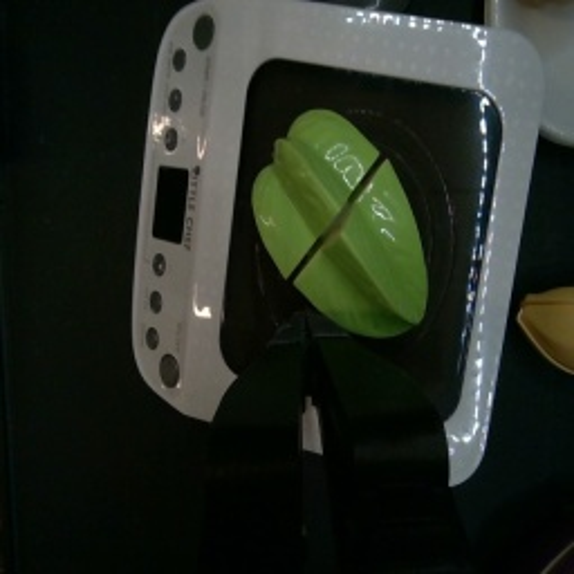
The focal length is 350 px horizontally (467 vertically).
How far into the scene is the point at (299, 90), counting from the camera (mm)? About 159 millimetres
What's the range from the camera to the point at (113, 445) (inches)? About 8.1 inches
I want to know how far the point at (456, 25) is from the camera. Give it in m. About 0.147 metres
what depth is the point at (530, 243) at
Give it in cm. About 17.7 centimetres
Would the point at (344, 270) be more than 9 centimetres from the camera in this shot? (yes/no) Yes
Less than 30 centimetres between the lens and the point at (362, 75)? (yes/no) Yes
